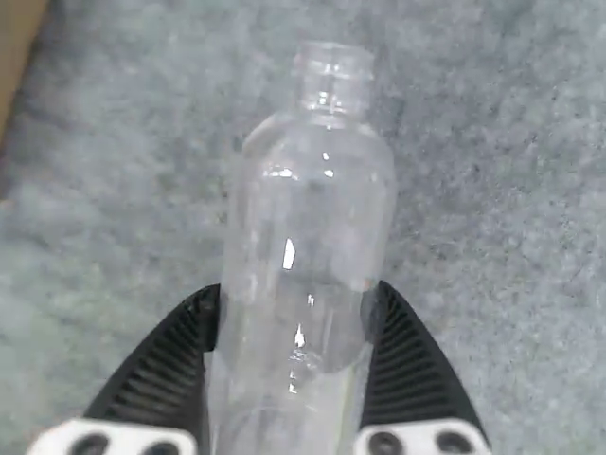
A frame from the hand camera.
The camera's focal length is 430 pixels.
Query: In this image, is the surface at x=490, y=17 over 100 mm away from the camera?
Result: Yes.
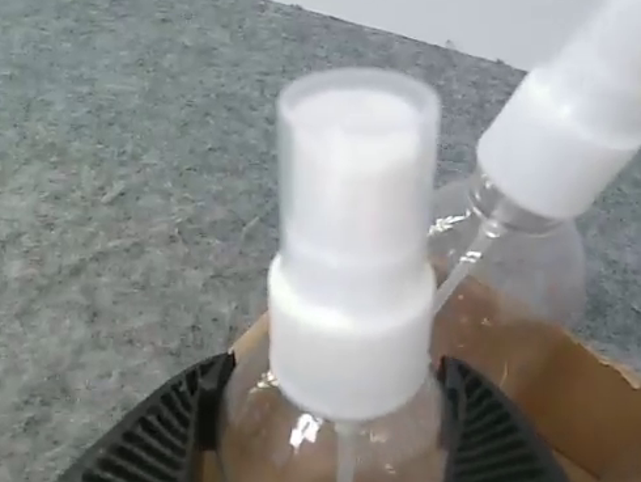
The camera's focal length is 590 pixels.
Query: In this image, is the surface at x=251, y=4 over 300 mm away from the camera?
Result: Yes.
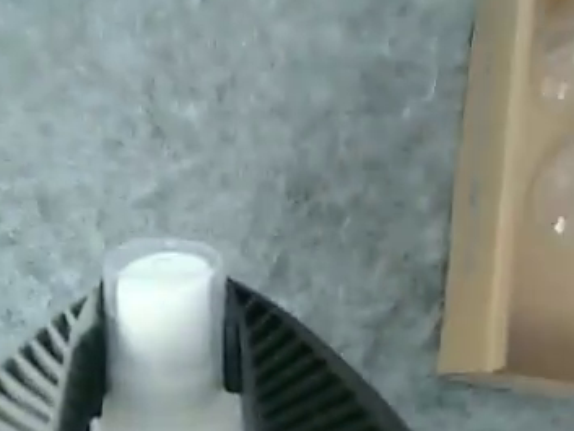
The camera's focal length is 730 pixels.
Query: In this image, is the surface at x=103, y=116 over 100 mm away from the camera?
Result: Yes.
